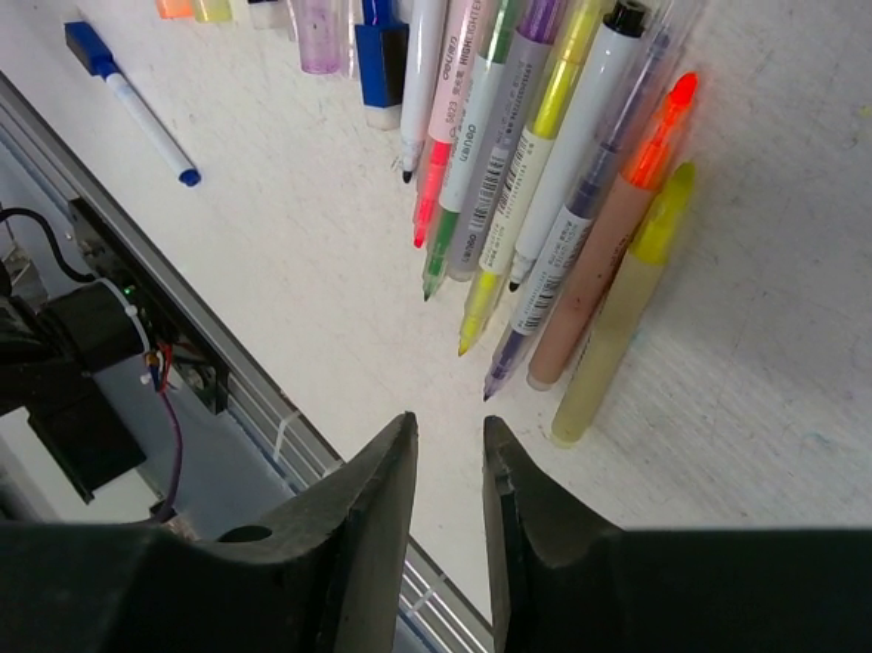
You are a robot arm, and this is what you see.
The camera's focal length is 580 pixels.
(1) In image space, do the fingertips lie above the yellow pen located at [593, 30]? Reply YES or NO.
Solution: NO
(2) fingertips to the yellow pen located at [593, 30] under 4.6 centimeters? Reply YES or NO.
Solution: NO
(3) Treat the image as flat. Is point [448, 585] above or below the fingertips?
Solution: below
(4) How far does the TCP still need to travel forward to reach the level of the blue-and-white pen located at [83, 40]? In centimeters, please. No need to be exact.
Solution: 23
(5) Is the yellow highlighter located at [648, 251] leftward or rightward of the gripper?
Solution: right
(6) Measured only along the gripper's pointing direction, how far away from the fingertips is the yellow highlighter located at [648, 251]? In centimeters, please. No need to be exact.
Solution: 3
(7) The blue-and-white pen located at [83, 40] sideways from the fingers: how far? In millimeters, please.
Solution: left 198
